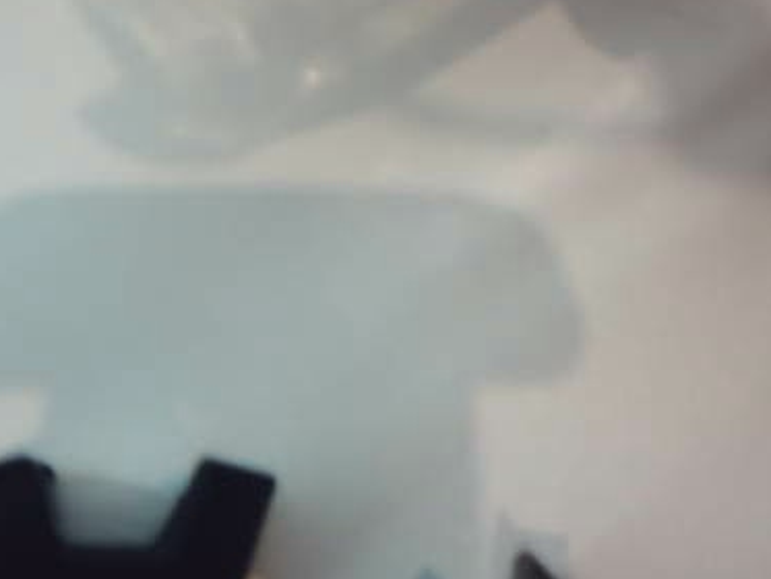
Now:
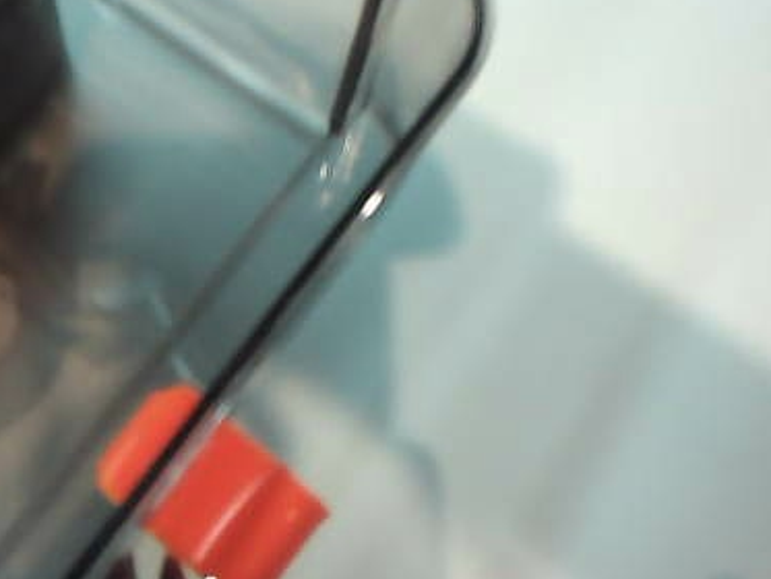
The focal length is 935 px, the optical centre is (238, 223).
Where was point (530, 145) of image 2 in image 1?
out of view
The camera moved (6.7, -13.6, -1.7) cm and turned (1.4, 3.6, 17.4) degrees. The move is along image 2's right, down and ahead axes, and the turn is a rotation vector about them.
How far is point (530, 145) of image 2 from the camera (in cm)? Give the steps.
In image 1: out of view, so can't triangulate
Estimated depth ~ 20.9 cm
